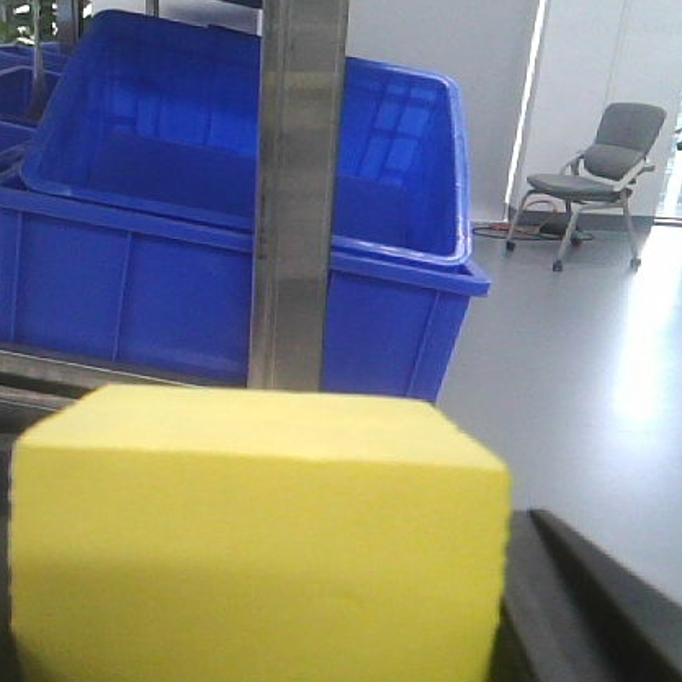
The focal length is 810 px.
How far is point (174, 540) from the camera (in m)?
0.08
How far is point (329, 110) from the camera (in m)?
0.62
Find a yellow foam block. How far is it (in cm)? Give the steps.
Pixel: (257, 574)
Edge pixels: (13, 576), (501, 576)
Size in pixels = 501 - 13 = 488 px
Actual size ≈ 5.1 cm
Depth = focal length · actual size / size in pixels = 810 · 5.1 / 488 = 8.5 cm
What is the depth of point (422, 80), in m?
1.02
